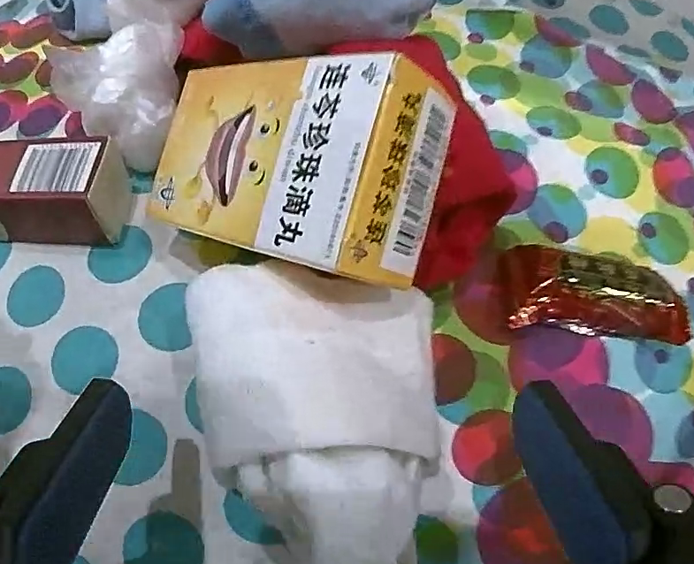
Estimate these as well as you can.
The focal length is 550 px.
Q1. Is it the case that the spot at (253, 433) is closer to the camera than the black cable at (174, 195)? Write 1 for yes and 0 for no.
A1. I can't spot any black cable.

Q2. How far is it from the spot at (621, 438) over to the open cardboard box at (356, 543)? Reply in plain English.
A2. I can't answer that: there isn't an open cardboard box in the photo.

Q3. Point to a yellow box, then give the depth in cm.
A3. (307, 168), 12 centimetres

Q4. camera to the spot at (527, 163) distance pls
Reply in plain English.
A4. The depth is 20 centimetres.

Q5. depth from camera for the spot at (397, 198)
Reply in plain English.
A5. 12 centimetres, roughly.

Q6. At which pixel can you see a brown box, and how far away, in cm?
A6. (45, 190), 16 centimetres

